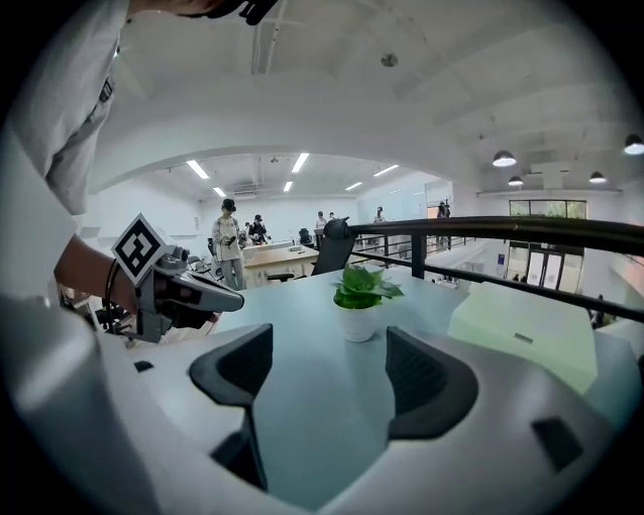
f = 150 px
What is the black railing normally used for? Keeping people from falling
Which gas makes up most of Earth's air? Nitrogen
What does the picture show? A fisheye view past black gripper fingers toward a table in a bright white room, with people in the background.
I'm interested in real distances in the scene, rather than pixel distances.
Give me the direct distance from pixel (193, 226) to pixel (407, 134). About 7.66 metres, straight-line.
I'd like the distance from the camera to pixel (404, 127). About 2.26 metres.
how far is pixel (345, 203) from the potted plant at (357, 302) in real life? About 6.57 metres, straight-line.
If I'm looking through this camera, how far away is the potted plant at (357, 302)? 0.29 metres from the camera.
